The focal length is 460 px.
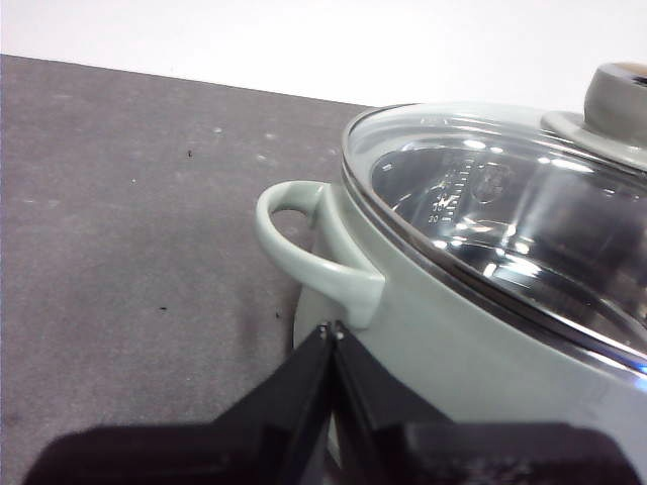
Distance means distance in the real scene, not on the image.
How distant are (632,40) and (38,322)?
100.4 cm

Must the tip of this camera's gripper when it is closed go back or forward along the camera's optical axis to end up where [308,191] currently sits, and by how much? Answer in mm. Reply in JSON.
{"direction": "forward", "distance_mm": 74}

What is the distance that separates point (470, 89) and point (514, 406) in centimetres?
78.9

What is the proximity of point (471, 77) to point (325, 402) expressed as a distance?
82.1cm

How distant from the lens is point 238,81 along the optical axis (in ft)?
2.42

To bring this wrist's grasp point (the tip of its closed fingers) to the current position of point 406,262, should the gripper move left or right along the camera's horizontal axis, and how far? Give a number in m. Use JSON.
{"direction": "right", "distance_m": 0.025}

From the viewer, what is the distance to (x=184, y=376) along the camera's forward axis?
0.853ft

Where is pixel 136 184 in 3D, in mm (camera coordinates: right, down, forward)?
(-177, -54, 421)

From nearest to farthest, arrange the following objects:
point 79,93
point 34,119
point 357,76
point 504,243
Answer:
point 504,243 < point 34,119 < point 79,93 < point 357,76

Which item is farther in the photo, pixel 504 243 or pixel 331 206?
pixel 504 243

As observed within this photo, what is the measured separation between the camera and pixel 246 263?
0.35m

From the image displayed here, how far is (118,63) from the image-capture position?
68.7 centimetres

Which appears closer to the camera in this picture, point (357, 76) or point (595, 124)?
point (595, 124)

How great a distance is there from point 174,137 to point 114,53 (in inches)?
10.32

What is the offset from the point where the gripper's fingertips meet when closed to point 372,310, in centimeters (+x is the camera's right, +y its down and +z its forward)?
(1.5, -0.3, 2.8)

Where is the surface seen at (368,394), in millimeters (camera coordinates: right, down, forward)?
(7, 29, 88)

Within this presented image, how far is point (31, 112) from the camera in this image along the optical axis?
0.50 metres

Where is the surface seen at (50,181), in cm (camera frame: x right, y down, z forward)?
(-24.2, -5.3, 39.8)

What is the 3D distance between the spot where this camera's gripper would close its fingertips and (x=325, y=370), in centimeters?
2.7

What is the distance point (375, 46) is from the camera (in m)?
0.75

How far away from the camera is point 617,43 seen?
833 millimetres

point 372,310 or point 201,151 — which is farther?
point 201,151

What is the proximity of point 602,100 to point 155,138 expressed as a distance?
0.45 m

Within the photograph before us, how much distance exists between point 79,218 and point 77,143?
0.14 metres

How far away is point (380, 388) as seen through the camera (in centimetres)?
9.1

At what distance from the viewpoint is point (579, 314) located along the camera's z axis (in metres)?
0.31

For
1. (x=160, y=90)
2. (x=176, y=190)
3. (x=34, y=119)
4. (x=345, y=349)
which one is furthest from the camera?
(x=160, y=90)
